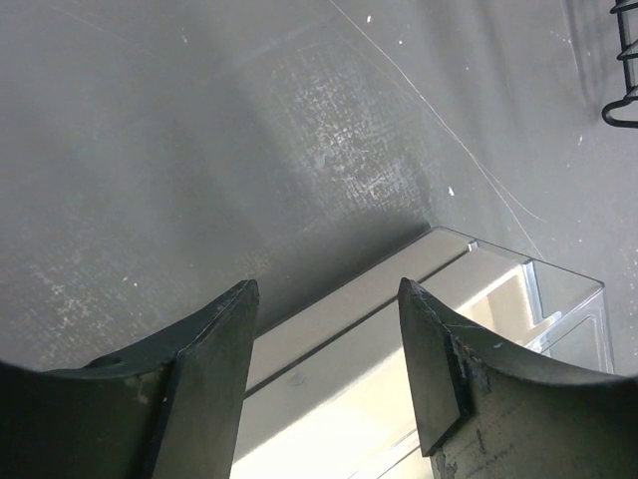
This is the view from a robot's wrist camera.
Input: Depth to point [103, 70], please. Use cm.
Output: 15.3 centimetres.
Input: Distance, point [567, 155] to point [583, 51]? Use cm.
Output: 6.5 centimetres.
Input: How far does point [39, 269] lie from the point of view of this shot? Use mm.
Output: 162 millimetres.
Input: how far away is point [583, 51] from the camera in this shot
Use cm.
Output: 24.6 centimetres.
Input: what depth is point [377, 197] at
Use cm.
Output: 21.6 centimetres.
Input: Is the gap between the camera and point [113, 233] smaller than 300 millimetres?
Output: Yes.
